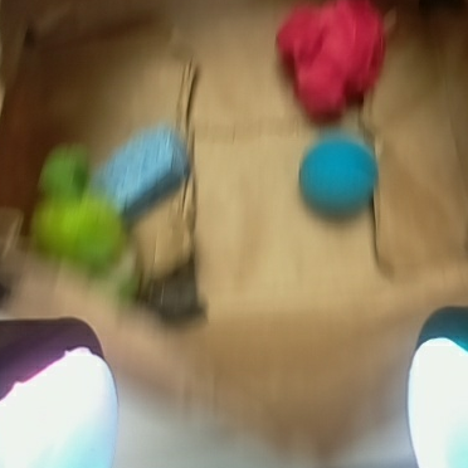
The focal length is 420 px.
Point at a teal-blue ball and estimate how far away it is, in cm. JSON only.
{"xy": [339, 166], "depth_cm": 20.1}
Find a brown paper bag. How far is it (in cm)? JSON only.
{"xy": [84, 18], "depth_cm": 23.5}
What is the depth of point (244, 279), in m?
0.227
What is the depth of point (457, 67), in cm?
23.2
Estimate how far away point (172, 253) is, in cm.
20.6
